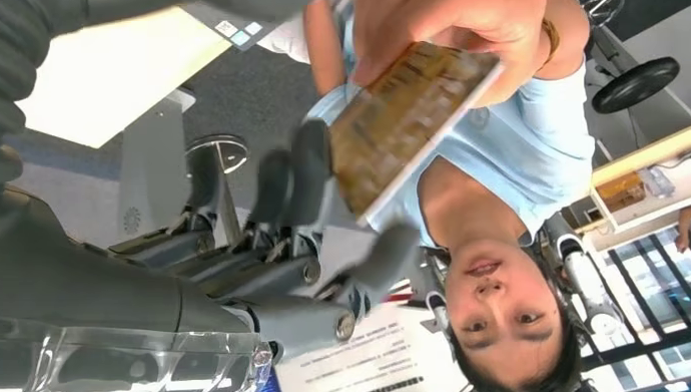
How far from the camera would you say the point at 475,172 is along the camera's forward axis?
0.638 m

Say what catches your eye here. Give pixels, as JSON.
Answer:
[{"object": "room key card", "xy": [410, 111]}]

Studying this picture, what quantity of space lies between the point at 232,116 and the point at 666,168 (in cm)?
223.6

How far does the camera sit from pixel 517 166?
0.623 m

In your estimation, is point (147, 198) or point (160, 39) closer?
point (160, 39)

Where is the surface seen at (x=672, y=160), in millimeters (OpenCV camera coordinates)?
(1680, -182, 2326)

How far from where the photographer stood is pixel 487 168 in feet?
2.086

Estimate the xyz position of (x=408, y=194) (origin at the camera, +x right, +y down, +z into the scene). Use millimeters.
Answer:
(97, -2, 686)

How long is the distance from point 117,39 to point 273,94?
1.490 metres

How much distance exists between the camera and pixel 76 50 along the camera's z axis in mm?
463

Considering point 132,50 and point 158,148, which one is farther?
point 158,148

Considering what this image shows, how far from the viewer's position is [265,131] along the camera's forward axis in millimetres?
2187

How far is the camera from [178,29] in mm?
491

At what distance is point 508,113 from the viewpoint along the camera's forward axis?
61.7cm

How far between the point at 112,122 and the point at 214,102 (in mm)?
1308

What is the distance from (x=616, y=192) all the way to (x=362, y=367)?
443.7 cm

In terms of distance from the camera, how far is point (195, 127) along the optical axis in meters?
1.952
